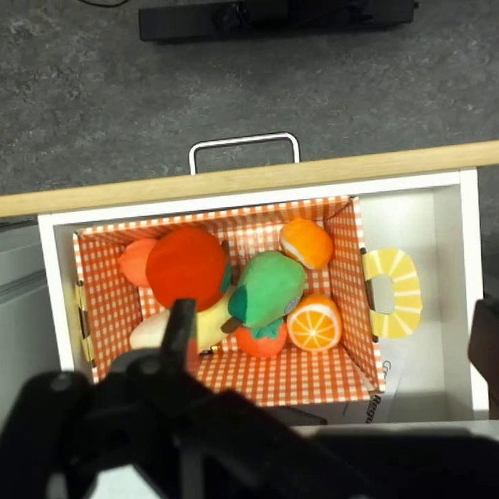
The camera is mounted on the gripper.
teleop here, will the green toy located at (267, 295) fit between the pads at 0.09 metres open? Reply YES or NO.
YES
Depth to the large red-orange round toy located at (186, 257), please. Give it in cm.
46.1 centimetres
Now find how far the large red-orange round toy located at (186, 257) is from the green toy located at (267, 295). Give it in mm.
86 millimetres
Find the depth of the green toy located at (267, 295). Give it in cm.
48.3 centimetres
